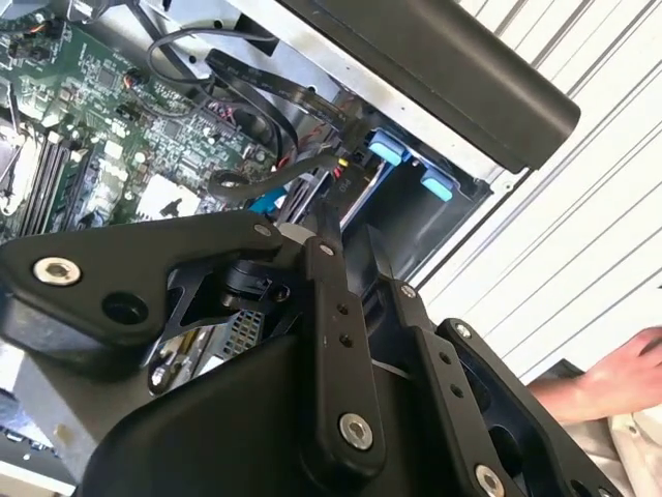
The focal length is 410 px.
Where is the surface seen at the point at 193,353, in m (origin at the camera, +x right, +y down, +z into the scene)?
(-0.137, 0.108, 0.412)

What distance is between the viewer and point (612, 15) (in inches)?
11.45

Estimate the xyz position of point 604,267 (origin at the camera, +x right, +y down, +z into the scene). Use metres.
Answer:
(0.267, 0.020, 0.394)

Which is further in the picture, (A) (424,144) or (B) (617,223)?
(B) (617,223)

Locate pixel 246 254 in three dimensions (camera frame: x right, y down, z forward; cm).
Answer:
(-2.1, 0.2, 10.4)

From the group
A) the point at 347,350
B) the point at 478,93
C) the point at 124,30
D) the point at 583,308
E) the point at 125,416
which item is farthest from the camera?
the point at 583,308

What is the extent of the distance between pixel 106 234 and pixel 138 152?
0.983 feet

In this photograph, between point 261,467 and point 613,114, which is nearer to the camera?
point 261,467

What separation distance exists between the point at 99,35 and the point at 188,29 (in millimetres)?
142

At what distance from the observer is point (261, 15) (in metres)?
0.158

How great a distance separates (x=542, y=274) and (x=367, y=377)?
0.382 meters

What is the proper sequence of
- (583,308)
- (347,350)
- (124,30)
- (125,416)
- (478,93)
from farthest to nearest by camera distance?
(583,308), (124,30), (478,93), (347,350), (125,416)

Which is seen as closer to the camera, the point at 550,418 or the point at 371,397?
the point at 371,397

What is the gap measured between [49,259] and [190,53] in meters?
0.296

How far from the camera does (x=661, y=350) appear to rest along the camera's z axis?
1.801 ft

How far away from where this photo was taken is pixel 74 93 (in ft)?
1.069

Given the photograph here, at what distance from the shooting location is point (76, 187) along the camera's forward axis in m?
0.359

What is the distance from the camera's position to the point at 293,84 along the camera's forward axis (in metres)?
0.160

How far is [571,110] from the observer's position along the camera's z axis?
174mm

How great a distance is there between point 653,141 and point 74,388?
0.420 meters

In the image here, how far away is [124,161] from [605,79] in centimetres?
39.4

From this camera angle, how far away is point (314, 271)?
0.364 ft

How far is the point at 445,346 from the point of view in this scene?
0.326 ft
